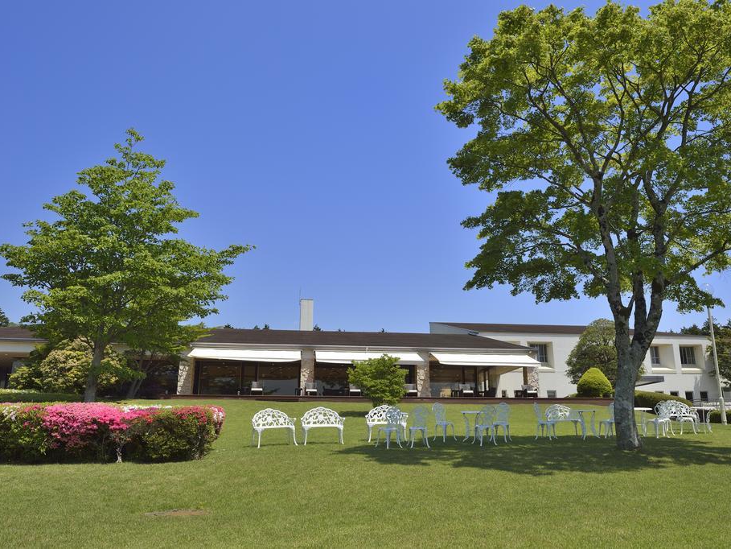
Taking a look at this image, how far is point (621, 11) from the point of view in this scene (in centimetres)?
1218

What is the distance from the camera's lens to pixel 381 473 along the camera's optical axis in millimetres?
9190

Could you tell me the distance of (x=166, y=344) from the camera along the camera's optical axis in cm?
2149

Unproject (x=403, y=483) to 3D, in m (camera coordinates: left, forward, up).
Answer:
(-0.60, 8.44, -3.31)

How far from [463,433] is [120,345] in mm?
20852

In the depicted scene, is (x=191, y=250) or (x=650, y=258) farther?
(x=191, y=250)

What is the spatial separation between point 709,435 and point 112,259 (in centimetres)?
2046

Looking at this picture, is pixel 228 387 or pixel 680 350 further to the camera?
pixel 680 350

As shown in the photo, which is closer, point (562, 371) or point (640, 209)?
point (640, 209)

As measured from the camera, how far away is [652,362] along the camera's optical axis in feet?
150

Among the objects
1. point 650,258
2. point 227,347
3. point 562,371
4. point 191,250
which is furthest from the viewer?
point 562,371

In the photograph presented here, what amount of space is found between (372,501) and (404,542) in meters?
1.86

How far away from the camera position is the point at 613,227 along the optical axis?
14385mm

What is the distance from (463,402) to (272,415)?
15731mm

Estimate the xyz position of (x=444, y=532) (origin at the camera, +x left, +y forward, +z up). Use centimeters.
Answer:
(-88, 591, -287)

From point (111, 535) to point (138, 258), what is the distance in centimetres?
1390

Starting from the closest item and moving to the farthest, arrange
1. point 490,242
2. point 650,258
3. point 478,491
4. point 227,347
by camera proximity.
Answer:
point 478,491, point 650,258, point 490,242, point 227,347

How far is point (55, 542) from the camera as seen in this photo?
5808 mm

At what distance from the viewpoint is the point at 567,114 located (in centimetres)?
1445

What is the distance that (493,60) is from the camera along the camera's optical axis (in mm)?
12405

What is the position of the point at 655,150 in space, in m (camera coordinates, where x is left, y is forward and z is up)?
(-6.59, 11.92, 2.82)

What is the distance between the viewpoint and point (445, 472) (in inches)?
365

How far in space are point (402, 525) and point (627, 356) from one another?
848cm
